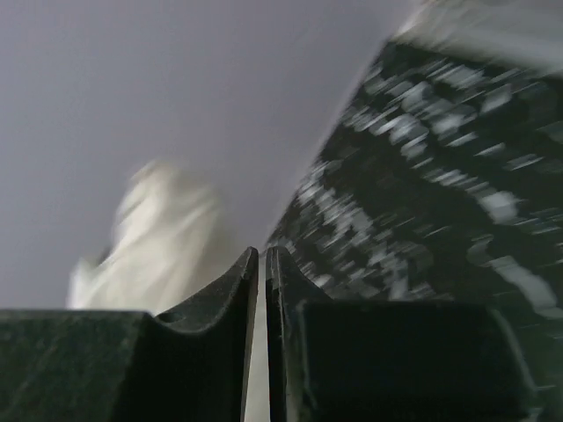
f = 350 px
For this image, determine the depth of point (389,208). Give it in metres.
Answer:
approx. 0.391 m
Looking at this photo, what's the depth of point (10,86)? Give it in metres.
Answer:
approx. 0.416 m
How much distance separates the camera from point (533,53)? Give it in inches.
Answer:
approx. 11.9 in
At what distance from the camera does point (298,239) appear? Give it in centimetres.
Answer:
approx. 53.1 cm
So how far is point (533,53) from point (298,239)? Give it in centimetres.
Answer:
approx. 35.2 cm
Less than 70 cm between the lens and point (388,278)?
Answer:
yes
